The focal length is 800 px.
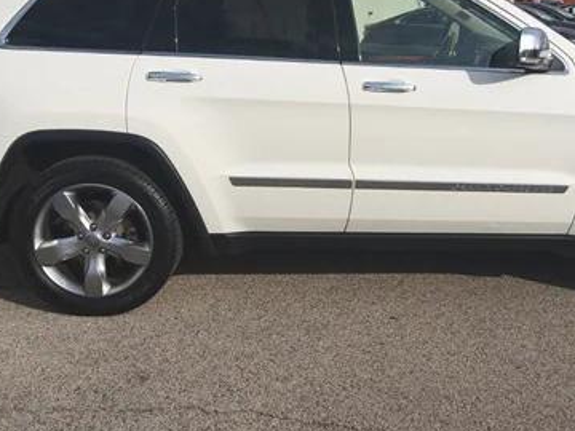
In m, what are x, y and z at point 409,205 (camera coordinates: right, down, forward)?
(0.62, -0.05, 4.00)

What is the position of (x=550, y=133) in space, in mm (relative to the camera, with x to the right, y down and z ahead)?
(1313, -409, 3878)

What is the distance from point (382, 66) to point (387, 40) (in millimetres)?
178

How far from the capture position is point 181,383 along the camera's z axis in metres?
3.53

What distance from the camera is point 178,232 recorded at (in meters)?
4.16

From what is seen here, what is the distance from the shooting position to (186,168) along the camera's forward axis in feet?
13.3

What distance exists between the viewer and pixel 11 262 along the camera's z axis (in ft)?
16.9

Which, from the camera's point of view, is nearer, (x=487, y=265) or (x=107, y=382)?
(x=107, y=382)

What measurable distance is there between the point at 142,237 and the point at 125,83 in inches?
30.9

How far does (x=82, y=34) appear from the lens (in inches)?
163

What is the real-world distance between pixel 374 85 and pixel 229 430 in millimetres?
1760

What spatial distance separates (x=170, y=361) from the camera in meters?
3.73

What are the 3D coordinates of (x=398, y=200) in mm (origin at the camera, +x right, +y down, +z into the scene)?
(559, -76, 3994)

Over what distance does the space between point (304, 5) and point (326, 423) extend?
210cm

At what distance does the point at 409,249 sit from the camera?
4155 mm

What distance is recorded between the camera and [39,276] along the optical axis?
4210 millimetres

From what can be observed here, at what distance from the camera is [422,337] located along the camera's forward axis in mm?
3835

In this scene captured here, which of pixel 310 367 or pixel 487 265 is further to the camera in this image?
pixel 487 265

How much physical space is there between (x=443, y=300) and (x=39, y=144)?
2.24m

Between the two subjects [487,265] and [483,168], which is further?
[487,265]

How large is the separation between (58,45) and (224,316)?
1627mm
